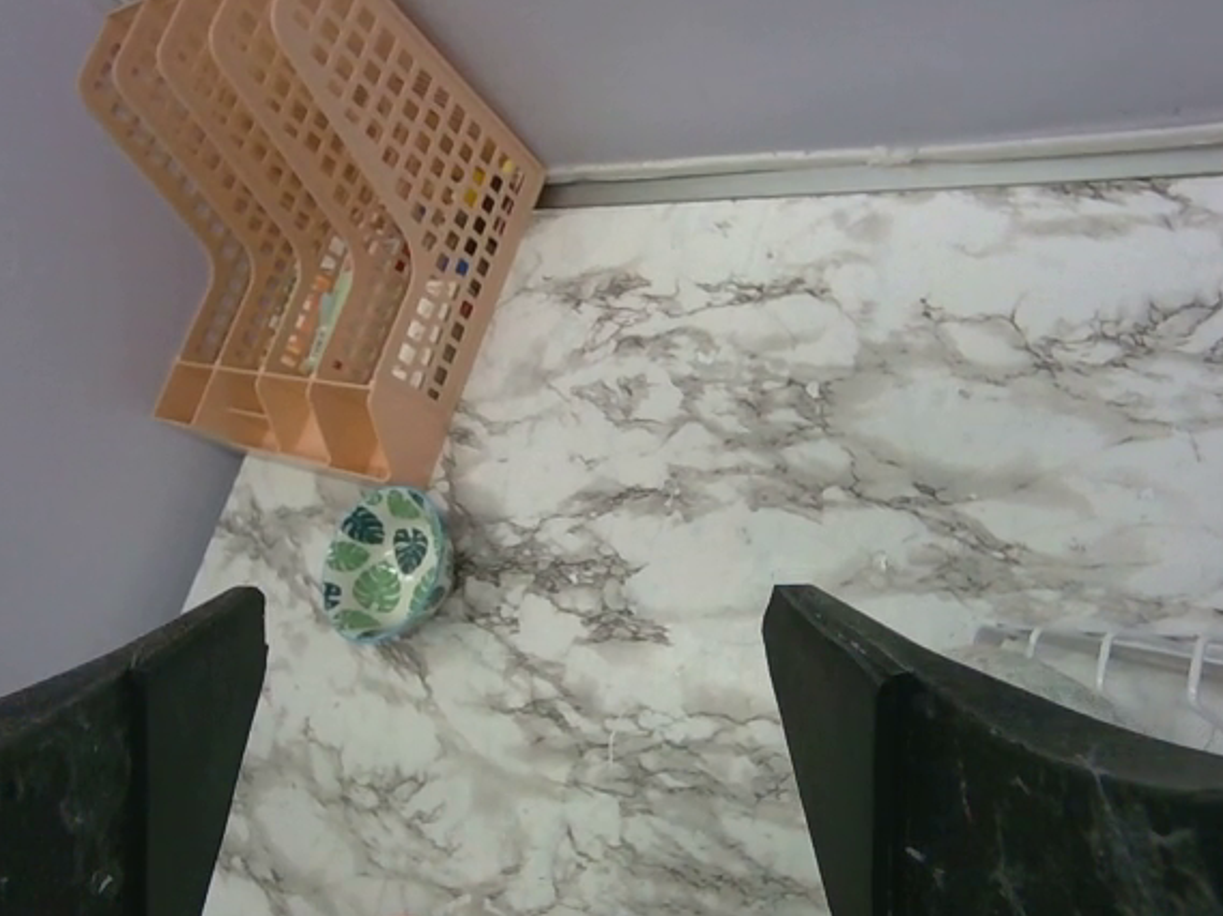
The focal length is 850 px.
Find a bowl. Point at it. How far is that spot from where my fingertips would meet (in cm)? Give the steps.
Where the fingertips would meet: at (515, 598), depth ~ 14.9 cm
Bowl: at (390, 560), depth ~ 68.9 cm
Ahead = object depth - fingertip depth = 68.9 - 14.9 = 54.0 cm
Right of the fingertips ~ -12.7 cm
Down from the fingertips ~ 3.5 cm
Total distance = sqrt(ahead**2 + right**2 + down**2) = sqrt(54.0**2 + (-12.7)**2 + 3.5**2) = 55.6 cm
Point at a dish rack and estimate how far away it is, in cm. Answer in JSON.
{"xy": [418, 205], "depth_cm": 66.4}
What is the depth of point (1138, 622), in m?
0.401
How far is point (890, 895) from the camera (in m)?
0.098
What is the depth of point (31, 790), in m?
0.081
